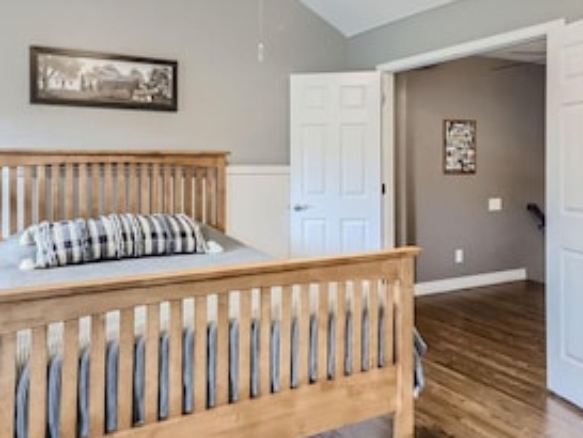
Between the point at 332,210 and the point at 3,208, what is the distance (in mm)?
2301

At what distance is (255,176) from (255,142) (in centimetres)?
27

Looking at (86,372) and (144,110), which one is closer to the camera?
(86,372)

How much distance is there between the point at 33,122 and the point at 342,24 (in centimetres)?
256

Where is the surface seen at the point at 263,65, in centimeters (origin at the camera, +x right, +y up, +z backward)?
(-22, 124, -434)

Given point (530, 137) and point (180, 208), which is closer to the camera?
point (180, 208)

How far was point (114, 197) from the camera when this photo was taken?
12.0 feet

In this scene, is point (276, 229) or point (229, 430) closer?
point (229, 430)

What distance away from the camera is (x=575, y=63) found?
9.22 feet

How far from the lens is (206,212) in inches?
155

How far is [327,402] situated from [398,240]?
9.83ft

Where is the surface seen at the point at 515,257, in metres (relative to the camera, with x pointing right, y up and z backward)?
(2.34, -0.38, -5.82)

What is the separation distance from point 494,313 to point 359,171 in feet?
5.55

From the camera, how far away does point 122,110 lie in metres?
3.82

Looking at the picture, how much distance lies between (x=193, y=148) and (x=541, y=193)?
3.83 metres

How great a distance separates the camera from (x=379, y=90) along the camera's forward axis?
4.22 m

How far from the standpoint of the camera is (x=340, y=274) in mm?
2097

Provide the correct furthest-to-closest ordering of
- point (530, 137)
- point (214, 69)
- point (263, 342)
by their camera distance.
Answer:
point (530, 137) > point (214, 69) > point (263, 342)

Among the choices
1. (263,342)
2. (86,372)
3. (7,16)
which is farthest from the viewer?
(7,16)

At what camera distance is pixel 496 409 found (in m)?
2.90

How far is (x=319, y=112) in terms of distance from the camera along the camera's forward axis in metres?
4.32

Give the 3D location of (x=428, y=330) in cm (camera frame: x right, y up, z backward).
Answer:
(104, -83, -429)

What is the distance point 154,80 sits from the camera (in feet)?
12.8
